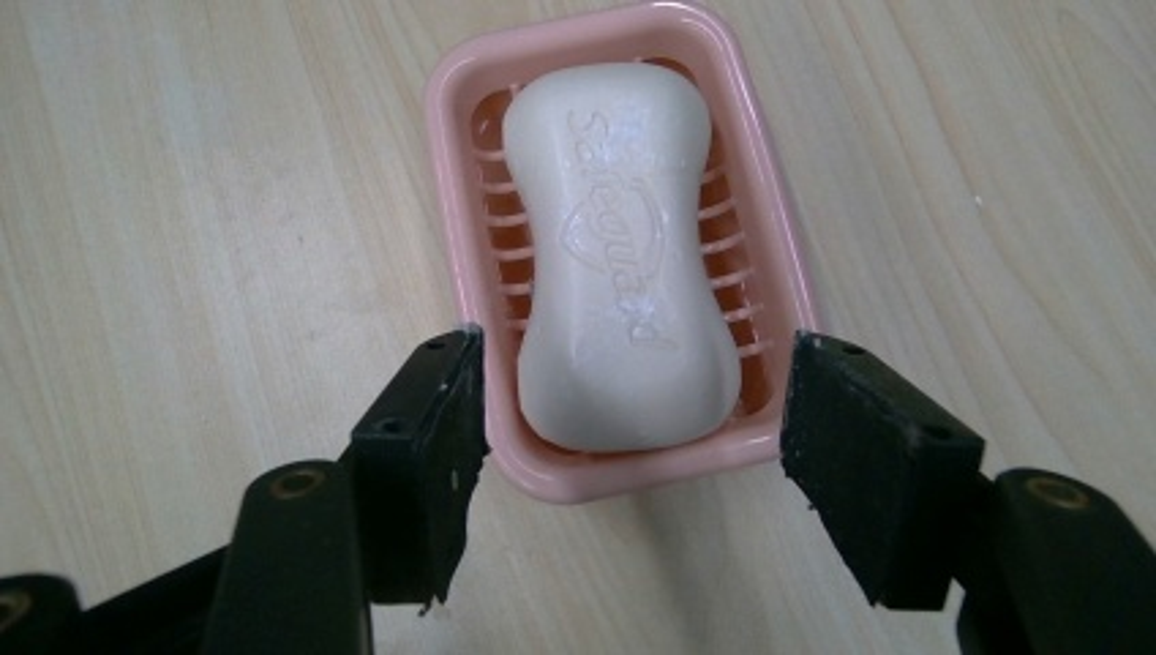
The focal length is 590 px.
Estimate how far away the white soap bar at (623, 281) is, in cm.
13.5
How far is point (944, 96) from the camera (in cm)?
18.2
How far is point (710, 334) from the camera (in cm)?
12.6
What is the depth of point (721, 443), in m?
0.136
